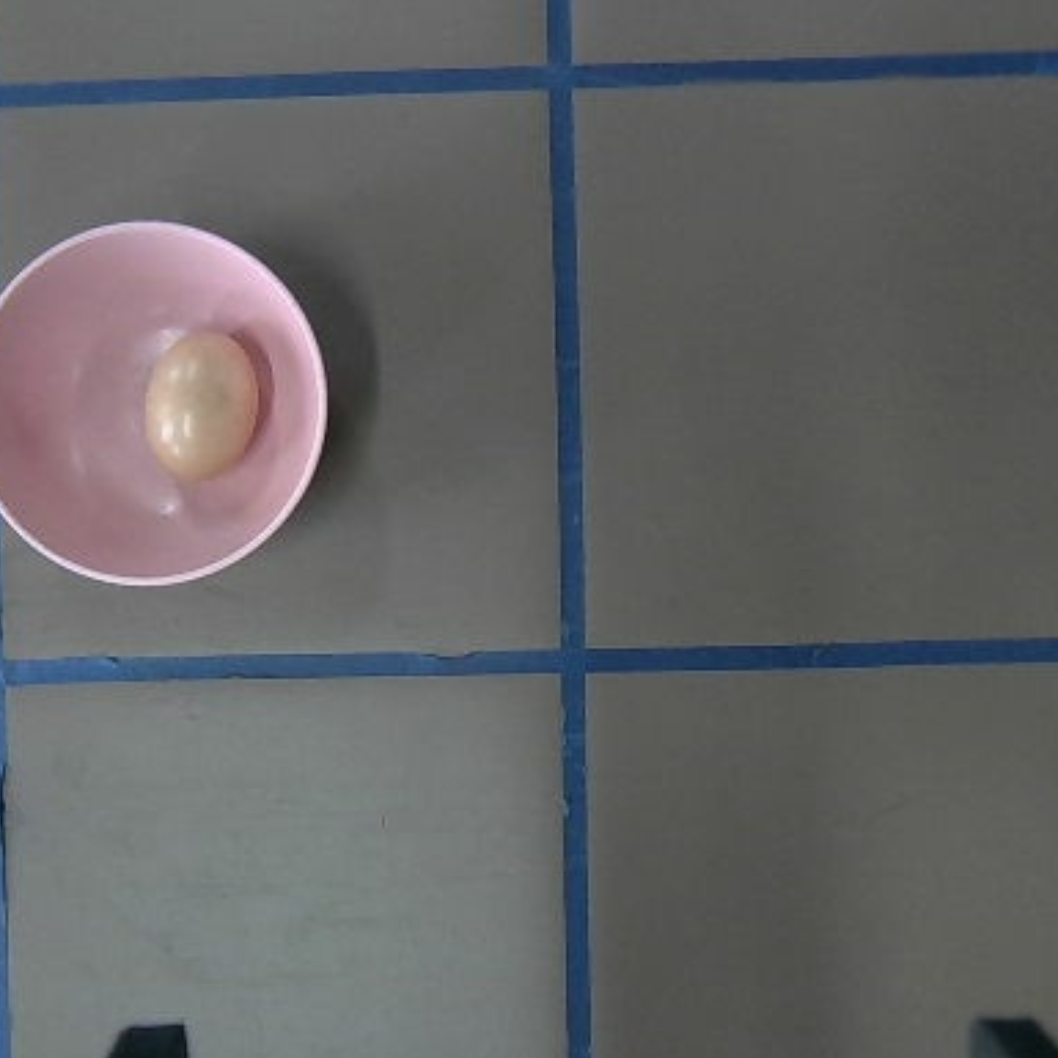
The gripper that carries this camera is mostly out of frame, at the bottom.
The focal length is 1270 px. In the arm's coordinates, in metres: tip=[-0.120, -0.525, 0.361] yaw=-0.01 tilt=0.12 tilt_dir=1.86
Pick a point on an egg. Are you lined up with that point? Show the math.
Egg: at (204, 377)
Going straight down, the gripper lands at: (535, 742)
Offset right in the picture ≈ -0.126 m
Offset up in the picture ≈ 0.146 m
Picture right, in the arm's axes = (cos(yaw), sin(yaw)) = (cos(-0.01), sin(-0.01)) = (1.000, -0.010)
Picture up, in the arm's axes = (-sin(yaw), cos(yaw)) = (0.010, 1.000)
Move = offset right · picture right + offset up · picture up = -0.126 · (1.000, -0.010) + 0.146 · (0.010, 1.000) = (-0.125, 0.147) m
Target = tip + move = (-0.120, -0.525) + (-0.125, 0.147) = (-0.245, -0.378) m
Length of the move = √((-0.125)² + 0.147²) = 0.193 m
Lined up (within 0.02 m)? 0.193 ≥ 0.02, so no
